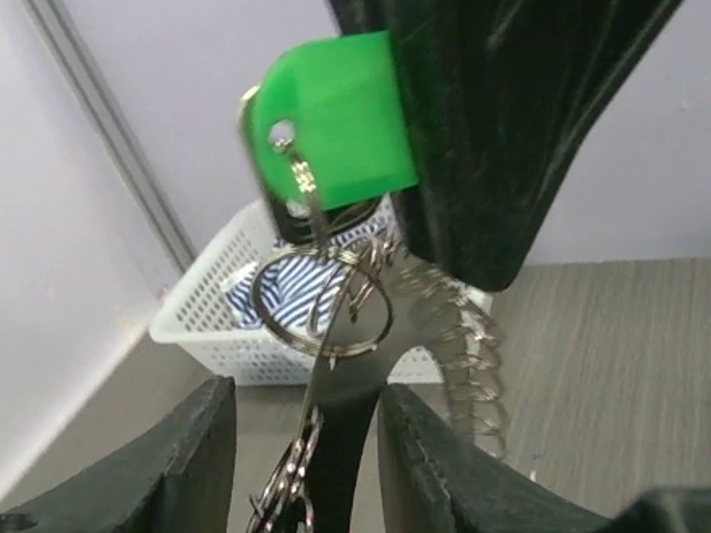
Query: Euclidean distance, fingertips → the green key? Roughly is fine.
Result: approx 0.07 meters
